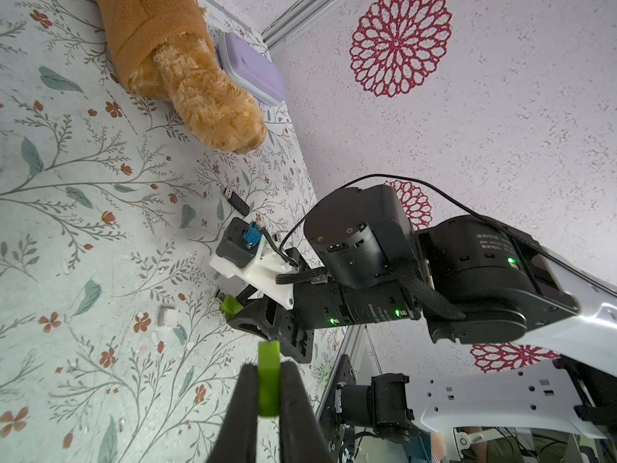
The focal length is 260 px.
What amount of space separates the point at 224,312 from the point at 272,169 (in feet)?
1.00

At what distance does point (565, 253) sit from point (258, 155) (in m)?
0.70

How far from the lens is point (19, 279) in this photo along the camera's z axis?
0.511 feet

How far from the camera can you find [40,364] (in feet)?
0.51

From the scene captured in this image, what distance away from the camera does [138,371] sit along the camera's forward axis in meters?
0.21

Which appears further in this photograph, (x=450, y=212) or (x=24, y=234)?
(x=450, y=212)

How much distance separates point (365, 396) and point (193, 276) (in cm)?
38.6

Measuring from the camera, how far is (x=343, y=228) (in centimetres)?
19.4

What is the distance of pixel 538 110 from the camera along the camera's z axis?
1.967ft

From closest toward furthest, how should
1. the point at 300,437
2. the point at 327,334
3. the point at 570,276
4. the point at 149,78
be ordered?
the point at 300,437
the point at 570,276
the point at 149,78
the point at 327,334

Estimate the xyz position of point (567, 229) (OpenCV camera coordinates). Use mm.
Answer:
(549, -5, 637)

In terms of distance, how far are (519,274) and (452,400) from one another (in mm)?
307

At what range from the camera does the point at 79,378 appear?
0.573ft

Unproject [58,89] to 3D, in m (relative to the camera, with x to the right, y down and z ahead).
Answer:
(-0.225, -0.120, 0.204)

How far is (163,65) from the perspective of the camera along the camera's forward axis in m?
0.23

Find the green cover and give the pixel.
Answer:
(268, 355)

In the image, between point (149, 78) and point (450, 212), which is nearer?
point (149, 78)

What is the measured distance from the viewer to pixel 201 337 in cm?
28.1
